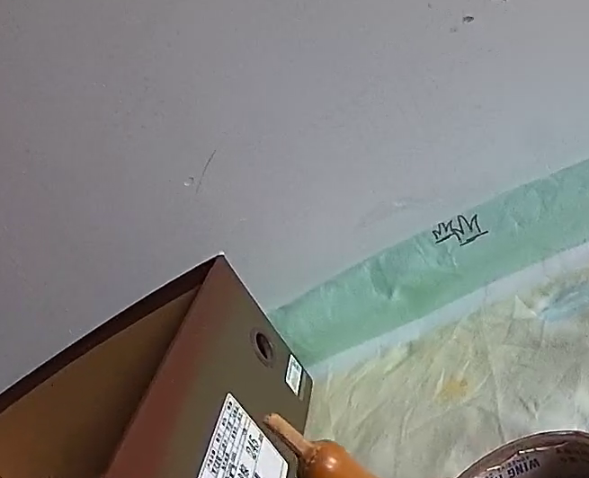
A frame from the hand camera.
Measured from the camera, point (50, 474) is 53 cm away.
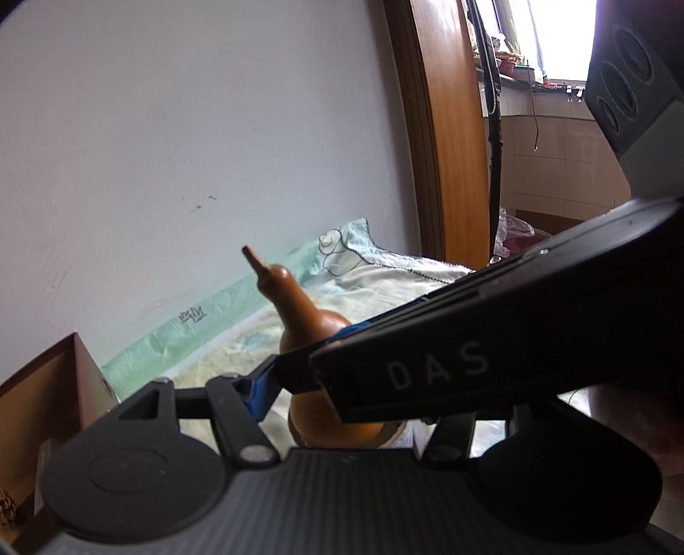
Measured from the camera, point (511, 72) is 95 cm away.
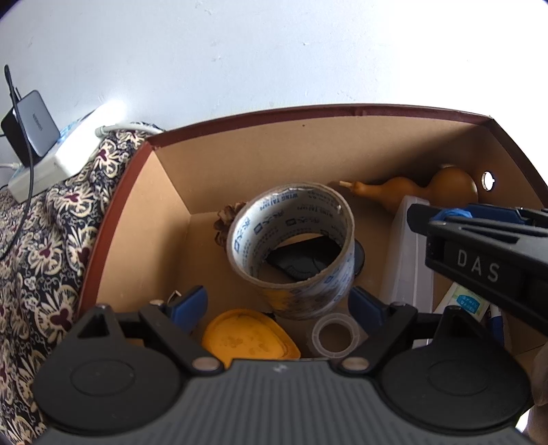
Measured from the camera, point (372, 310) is 10 cm away.
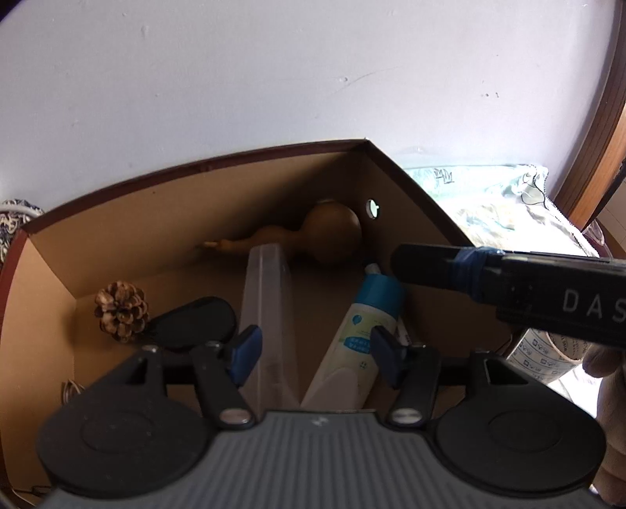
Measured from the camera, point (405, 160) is 32 cm away.
